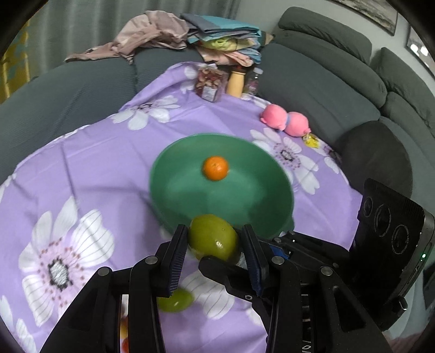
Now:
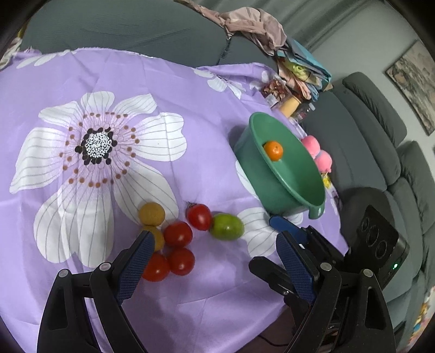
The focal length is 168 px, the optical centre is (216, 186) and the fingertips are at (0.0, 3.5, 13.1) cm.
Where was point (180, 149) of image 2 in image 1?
[110, 243]
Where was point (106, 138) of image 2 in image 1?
[61, 265]
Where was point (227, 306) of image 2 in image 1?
out of view
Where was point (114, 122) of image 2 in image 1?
[57, 250]
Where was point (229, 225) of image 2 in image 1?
[177, 299]
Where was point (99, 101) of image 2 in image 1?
[42, 232]
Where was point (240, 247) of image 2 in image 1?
[198, 310]
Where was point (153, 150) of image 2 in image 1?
[92, 256]
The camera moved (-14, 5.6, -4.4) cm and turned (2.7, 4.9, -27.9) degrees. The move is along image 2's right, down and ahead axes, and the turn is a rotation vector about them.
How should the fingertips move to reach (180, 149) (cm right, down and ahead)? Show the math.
Match in image 1: (110, 243)
Lens distortion: too large to triangulate
Estimated depth ≈ 22.0 cm
Right of the camera ≈ -4.9 cm
Down from the camera ≈ -4.9 cm
Offset = (right, down, depth) − fingertips = (-4.9, -4.9, 22.0) − (0.0, 3.5, 13.1) = (-4.9, -8.4, 8.9) cm
If I closed now, would that point be between the fingertips? no
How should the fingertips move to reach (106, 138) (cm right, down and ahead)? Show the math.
Match in image 1: (61, 265)
Lens distortion: too large to triangulate
Estimated depth ≈ 16.2 cm
Right of the camera ≈ -13.0 cm
Down from the camera ≈ -5.6 cm
Offset = (right, down, depth) − fingertips = (-13.0, -5.6, 16.2) − (0.0, 3.5, 13.1) = (-13.0, -9.1, 3.1) cm
If I closed now, would that point be between the fingertips? no
